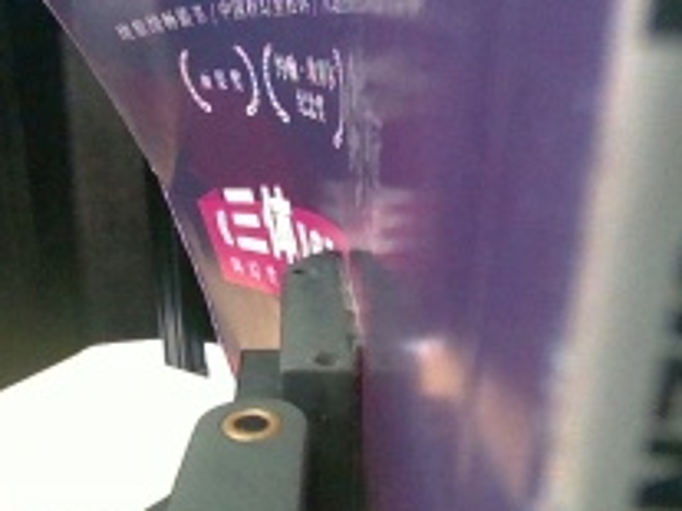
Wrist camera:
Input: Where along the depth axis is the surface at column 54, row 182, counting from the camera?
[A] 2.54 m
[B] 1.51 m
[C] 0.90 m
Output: B
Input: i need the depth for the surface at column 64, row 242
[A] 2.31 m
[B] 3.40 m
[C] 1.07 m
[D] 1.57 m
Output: D
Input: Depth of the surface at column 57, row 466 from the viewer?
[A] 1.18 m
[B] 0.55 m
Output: B
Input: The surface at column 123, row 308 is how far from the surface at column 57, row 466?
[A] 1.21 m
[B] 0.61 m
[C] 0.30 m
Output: A
